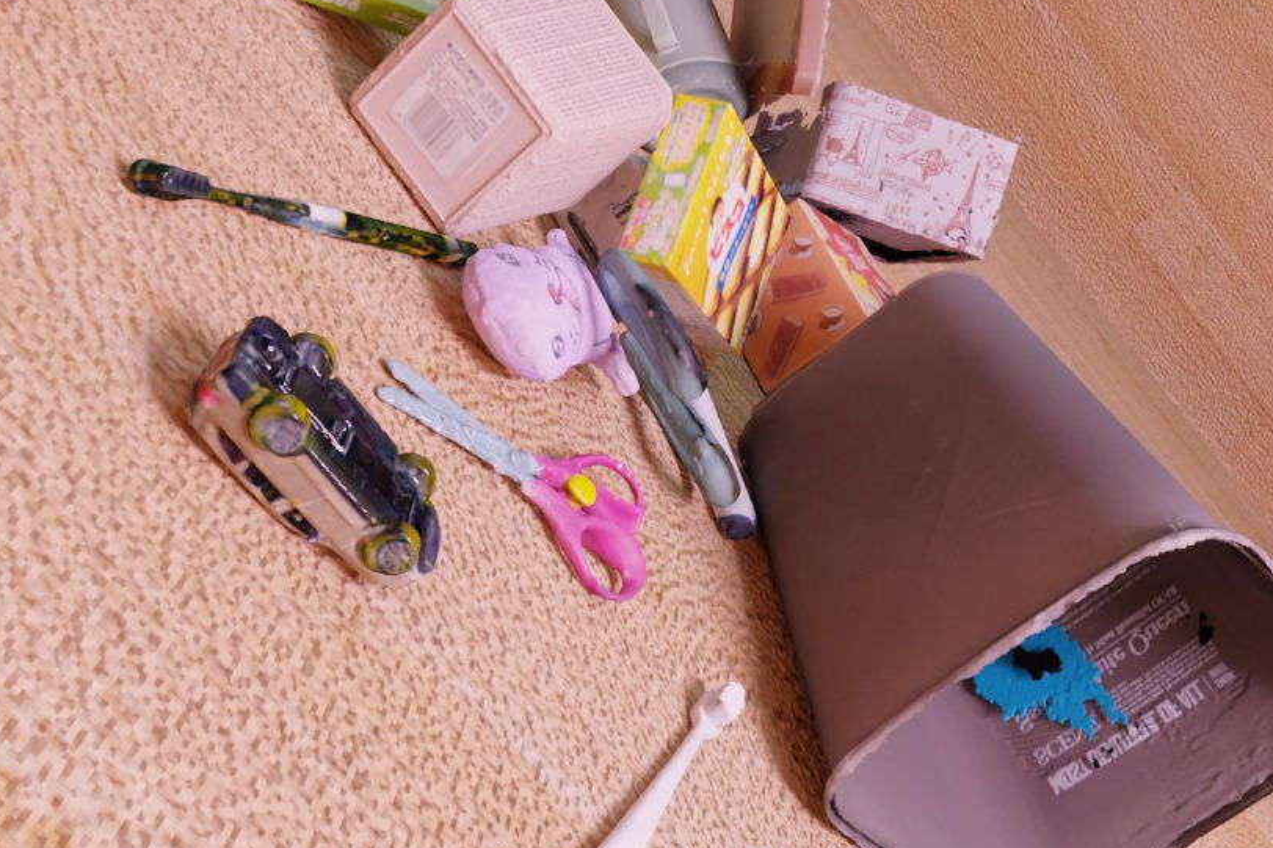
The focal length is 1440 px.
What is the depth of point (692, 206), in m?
0.71
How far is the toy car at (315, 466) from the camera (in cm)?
41.8
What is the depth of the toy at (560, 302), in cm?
59.9
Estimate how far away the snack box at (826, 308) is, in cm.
87.5
